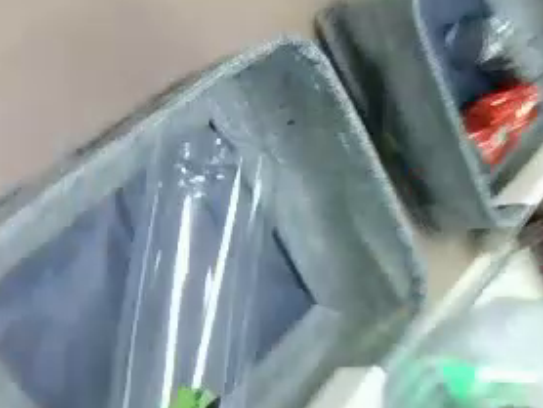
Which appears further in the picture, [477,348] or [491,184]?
[477,348]

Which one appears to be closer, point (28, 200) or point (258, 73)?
point (28, 200)

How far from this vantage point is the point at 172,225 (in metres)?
0.470

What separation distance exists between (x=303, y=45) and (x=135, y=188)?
14.1cm

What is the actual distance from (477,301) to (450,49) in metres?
0.348

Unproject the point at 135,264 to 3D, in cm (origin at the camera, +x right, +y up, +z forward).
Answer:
(-8.8, -3.8, 45.1)

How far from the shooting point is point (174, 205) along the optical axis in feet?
1.550

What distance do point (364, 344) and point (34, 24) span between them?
31.4cm

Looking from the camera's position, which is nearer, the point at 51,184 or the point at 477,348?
the point at 51,184

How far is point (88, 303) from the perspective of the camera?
428mm

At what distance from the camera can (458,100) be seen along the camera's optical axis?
66.1cm

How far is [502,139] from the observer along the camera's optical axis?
635 mm

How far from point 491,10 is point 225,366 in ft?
1.557

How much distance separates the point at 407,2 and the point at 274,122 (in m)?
0.132

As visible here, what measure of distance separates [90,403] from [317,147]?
0.742ft

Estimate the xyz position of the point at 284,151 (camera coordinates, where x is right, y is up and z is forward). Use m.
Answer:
(0.009, 0.037, 0.500)

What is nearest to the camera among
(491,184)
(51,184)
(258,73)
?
(51,184)

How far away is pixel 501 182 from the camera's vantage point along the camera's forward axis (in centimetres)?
64.6

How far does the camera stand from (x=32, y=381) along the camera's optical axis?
398mm

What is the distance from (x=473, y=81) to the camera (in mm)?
682

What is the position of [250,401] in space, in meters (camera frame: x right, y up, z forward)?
(-0.016, -0.137, 0.482)

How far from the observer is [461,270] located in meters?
0.650

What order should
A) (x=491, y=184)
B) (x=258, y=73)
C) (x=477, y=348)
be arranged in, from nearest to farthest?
(x=258, y=73) < (x=491, y=184) < (x=477, y=348)
